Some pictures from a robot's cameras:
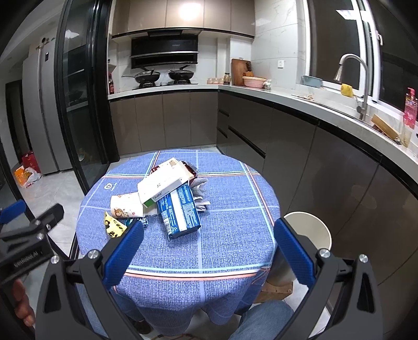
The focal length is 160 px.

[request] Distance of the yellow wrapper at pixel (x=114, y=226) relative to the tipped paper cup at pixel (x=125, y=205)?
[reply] approx. 2.2in
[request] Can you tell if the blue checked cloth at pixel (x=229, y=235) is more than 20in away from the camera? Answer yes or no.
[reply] no
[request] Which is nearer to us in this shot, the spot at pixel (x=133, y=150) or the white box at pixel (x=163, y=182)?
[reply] the white box at pixel (x=163, y=182)
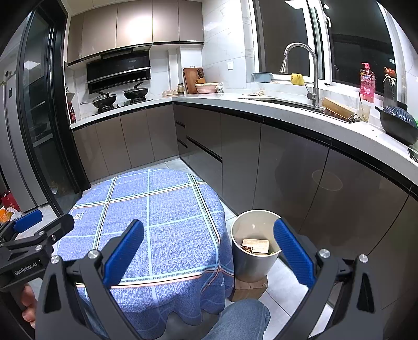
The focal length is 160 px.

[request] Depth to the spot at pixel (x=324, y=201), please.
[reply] approx. 18.5in
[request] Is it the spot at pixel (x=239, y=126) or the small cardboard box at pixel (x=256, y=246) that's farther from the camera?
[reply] the spot at pixel (x=239, y=126)
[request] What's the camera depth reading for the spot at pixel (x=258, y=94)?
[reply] approx. 45.8in
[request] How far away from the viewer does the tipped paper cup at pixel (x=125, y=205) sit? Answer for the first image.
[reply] approx. 12.3in
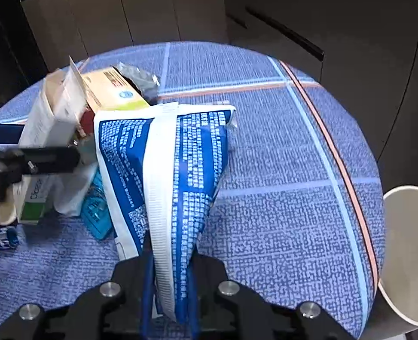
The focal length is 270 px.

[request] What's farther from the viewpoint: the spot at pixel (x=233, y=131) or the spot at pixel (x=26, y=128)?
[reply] the spot at pixel (x=233, y=131)
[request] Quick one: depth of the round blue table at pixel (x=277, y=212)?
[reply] approx. 7.6in
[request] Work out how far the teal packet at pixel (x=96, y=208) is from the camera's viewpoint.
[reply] approx. 7.5in
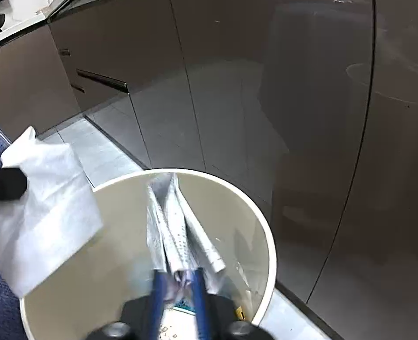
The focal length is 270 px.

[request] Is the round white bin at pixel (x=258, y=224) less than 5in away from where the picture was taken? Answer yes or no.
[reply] no
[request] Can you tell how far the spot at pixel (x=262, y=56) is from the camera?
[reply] approx. 12.4in
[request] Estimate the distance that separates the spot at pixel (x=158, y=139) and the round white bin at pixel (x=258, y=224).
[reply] approx. 23.9in
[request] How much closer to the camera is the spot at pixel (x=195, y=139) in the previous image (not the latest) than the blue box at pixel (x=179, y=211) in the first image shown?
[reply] 7.2in
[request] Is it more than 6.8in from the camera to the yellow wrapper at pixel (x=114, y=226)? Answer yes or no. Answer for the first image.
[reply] yes
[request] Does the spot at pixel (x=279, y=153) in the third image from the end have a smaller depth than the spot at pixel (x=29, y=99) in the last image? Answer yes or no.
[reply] yes
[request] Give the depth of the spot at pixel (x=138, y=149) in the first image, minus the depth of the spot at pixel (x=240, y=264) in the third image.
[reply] 63.3in
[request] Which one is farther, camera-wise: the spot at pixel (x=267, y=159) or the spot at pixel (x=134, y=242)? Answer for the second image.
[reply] the spot at pixel (x=267, y=159)
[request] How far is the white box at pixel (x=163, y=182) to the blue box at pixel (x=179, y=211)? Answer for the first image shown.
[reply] approx. 2.9in
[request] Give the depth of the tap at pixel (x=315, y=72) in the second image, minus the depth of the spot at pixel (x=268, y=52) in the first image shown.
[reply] -27.4in
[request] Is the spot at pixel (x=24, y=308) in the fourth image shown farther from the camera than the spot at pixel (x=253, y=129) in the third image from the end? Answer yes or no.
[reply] no
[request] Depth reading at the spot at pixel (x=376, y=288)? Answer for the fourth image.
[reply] approx. 12.3in
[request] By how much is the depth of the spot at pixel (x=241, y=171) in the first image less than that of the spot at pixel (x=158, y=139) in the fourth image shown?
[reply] 9.1in
